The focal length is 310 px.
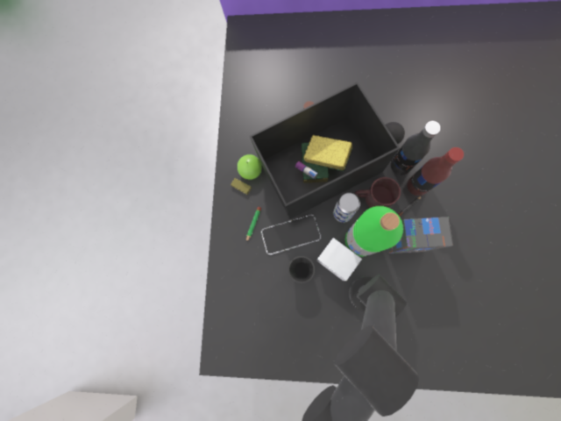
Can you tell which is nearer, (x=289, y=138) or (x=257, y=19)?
(x=289, y=138)

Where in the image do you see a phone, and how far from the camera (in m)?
(290, 234), 0.865 m

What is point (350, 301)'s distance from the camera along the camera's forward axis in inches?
32.38

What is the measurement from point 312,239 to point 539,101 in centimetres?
76.8

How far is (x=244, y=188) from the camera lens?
2.939 feet

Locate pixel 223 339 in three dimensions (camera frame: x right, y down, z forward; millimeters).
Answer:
(-152, 347, 830)

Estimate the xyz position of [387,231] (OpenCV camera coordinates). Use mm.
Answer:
(197, 40, 572)

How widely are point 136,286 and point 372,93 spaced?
1.415m

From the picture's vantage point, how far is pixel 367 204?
34.24 inches

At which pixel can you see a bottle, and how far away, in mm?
(414, 149), 732 mm

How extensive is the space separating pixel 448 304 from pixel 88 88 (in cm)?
214.2

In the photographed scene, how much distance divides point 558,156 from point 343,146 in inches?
23.78

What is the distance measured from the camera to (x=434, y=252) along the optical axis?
0.830 meters

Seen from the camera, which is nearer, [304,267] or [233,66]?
[304,267]

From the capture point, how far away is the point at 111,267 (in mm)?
1614

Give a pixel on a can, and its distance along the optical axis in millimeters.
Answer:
[346,206], 740 millimeters

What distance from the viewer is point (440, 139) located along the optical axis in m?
0.892

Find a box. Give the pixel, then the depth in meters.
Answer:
[423, 235], 0.677 meters

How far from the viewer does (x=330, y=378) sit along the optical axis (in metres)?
0.788

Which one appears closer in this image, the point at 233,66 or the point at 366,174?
the point at 366,174

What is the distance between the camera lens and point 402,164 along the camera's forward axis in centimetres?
81.3
